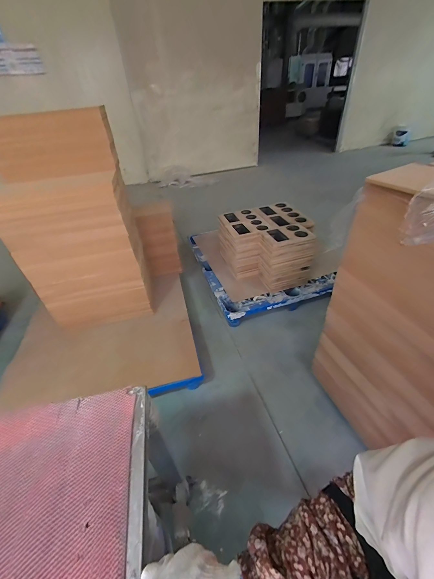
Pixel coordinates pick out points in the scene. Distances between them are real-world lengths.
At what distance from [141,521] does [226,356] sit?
104.5cm

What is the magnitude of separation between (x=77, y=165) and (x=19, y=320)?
119.5 cm

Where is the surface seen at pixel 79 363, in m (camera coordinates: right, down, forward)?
(-0.705, 0.381, 1.296)

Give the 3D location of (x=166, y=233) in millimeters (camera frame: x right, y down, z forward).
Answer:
(-324, -355, 1605)

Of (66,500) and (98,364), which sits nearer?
(66,500)

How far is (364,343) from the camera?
80.9 cm

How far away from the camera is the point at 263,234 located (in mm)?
1482

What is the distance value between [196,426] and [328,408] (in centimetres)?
58.8

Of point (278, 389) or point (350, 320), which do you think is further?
point (278, 389)

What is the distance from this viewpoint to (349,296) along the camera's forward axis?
83.7 centimetres

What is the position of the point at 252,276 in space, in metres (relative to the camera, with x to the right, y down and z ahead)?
(0.227, -0.082, 1.619)

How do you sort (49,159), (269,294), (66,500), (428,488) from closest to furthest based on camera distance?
(428,488) → (66,500) → (49,159) → (269,294)

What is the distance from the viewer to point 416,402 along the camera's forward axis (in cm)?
67.2

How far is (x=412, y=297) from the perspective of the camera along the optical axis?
2.065ft

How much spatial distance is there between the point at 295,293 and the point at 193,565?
4.693 feet

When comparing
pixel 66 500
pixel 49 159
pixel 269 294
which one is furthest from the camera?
pixel 269 294

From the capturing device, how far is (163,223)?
1.574 m

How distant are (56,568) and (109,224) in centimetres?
107.9

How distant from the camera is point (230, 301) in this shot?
5.178 feet

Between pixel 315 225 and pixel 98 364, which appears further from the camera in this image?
pixel 315 225

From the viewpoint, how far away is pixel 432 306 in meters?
0.589

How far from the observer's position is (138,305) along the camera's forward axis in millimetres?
1401

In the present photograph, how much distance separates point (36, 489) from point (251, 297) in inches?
50.61
